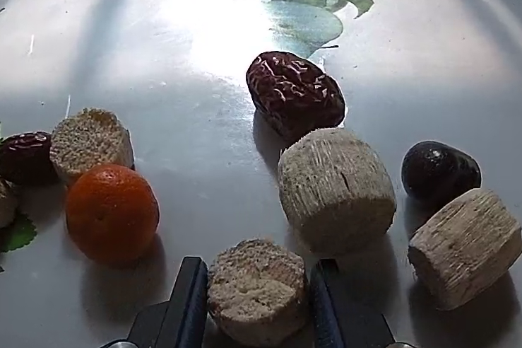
[request] I'm curious how wide the orange at x=110, y=206 is. Give it in millimeters. Format: JSON
[reply] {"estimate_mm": 31}
[request] What's the depth of the orange at x=110, y=206 in this frame in millimeters? Format: JSON
[reply] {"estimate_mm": 126}
